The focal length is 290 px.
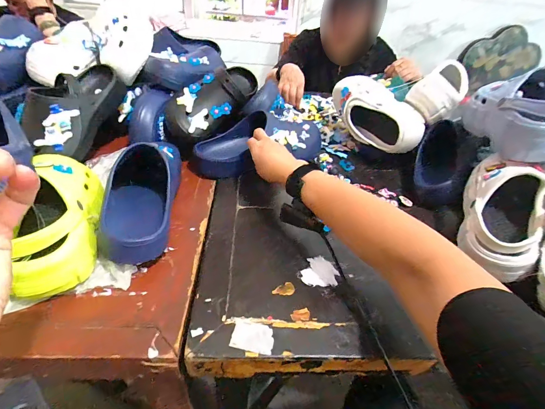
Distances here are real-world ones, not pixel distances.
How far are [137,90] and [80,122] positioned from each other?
18.5cm

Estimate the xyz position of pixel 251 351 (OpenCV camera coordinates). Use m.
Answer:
(-0.024, 0.170, 0.332)

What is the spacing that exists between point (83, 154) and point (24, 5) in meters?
0.818

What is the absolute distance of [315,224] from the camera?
1.422ft

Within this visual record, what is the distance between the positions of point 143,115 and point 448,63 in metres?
0.686

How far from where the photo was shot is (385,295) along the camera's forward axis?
1.311 feet

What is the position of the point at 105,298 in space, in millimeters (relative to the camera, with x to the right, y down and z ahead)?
(-216, 121, 371)

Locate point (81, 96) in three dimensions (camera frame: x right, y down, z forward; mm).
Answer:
(-364, -204, 544)

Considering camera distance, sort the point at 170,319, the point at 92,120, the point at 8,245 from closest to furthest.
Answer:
the point at 8,245, the point at 170,319, the point at 92,120

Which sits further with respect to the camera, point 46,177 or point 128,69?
point 128,69

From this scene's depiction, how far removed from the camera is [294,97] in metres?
0.875

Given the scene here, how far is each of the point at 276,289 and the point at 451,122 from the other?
0.556 meters

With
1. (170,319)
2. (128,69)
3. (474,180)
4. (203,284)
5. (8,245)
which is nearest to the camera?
(8,245)

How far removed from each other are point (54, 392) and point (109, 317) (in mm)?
680

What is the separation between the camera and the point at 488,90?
0.545 metres

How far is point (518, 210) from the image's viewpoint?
0.421m

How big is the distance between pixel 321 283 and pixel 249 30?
1.760 m

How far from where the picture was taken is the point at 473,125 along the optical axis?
1.852 feet

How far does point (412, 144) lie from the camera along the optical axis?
61.4cm

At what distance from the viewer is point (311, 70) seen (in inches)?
48.42

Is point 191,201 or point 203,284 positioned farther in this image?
point 191,201

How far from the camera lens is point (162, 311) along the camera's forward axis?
366mm

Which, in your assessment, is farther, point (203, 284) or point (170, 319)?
point (203, 284)
